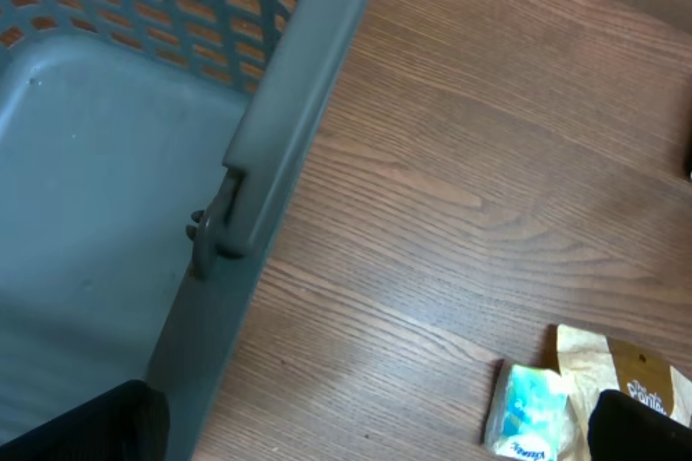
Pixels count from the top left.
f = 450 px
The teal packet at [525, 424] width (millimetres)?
~57 mm
